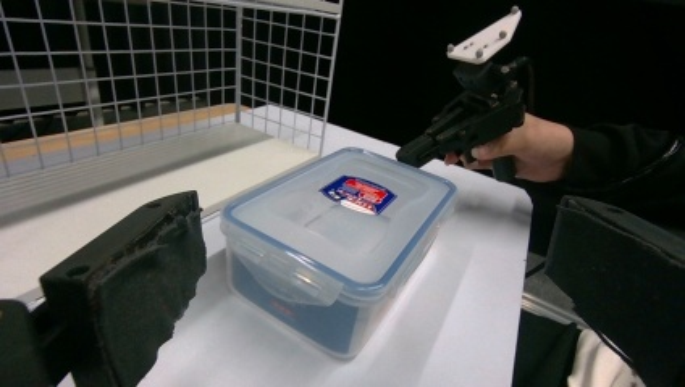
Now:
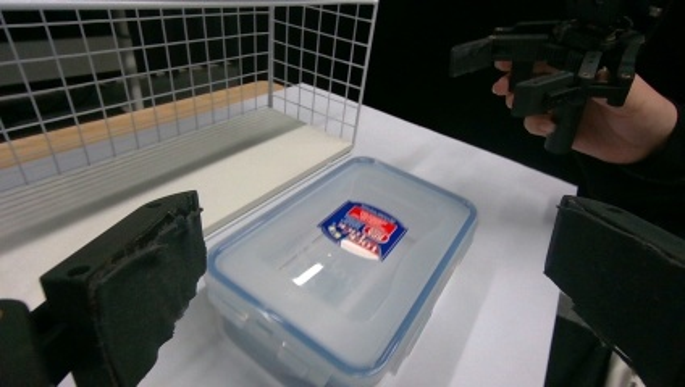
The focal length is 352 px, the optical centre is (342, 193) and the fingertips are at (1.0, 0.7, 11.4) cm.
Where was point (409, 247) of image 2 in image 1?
[400, 207]
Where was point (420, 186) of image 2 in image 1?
[404, 168]
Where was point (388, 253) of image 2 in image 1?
[382, 210]
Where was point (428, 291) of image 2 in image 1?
[419, 236]
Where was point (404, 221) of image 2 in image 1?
[393, 190]
